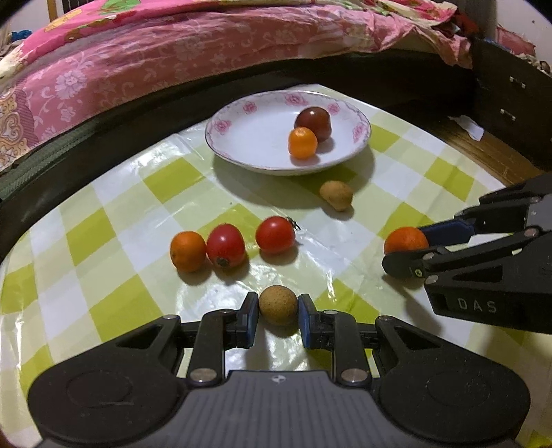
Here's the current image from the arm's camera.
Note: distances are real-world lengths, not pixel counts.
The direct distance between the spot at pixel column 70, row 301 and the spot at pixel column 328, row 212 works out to 9.8 inches.
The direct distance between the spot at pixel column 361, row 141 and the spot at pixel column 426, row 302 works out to 6.7 inches.
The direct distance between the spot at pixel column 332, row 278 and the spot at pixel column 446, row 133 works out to 42.8 inches.
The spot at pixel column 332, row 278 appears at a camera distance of 7.3 inches.
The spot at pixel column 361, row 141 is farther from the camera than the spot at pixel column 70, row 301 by 2.9 inches.
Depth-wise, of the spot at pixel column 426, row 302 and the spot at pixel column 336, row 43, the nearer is the spot at pixel column 426, row 302.
